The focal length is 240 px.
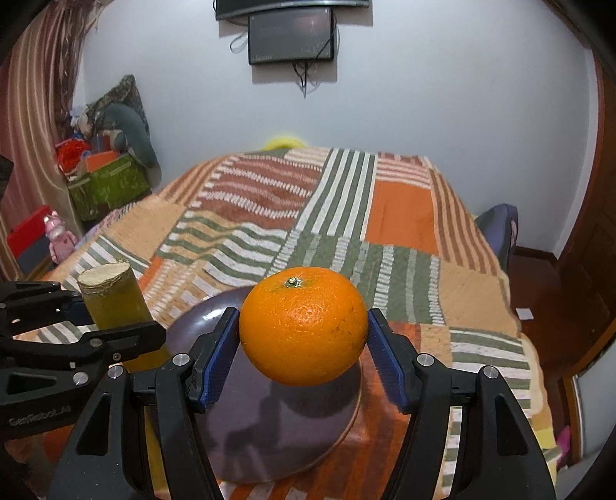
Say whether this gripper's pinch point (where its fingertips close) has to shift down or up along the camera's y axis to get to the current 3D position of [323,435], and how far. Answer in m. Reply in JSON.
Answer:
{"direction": "down", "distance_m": 0.094}

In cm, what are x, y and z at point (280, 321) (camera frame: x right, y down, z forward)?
(-0.8, 2.7, 9.5)

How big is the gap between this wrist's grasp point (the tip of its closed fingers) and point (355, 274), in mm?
172

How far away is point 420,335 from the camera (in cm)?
21.1

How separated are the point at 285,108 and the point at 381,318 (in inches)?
46.87

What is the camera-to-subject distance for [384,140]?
1.029 meters

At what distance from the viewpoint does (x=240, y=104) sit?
1026 mm

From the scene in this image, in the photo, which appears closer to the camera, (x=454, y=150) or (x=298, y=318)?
(x=298, y=318)

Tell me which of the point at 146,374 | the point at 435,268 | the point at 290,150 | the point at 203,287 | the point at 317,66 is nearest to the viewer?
the point at 146,374

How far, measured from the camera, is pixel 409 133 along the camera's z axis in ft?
3.192

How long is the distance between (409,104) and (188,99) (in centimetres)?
117.1

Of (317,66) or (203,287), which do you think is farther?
(317,66)

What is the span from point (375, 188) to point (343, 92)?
82.1 centimetres

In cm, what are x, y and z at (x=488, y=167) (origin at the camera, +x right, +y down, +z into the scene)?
(104.3, -48.6, 94.8)

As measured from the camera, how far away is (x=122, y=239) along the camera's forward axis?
1.046 feet

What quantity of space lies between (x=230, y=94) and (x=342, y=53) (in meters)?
0.600

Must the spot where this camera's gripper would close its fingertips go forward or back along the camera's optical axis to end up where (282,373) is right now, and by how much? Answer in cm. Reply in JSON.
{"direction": "back", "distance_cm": 3.6}

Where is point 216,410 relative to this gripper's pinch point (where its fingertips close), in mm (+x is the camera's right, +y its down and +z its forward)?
(-72, 93, 30)

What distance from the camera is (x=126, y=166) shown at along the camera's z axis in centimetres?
111.1

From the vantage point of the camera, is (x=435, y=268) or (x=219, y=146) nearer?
(x=435, y=268)

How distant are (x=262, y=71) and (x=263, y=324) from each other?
124.4 cm

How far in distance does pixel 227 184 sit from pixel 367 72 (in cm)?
95.0

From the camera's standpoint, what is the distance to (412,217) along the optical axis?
35.6 cm

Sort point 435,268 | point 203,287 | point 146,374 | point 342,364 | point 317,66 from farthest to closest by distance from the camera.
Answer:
point 317,66, point 435,268, point 203,287, point 342,364, point 146,374

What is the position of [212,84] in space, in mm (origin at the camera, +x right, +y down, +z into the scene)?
(-471, -912, 960)

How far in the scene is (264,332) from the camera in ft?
0.317

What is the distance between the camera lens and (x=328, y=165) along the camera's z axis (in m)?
0.464
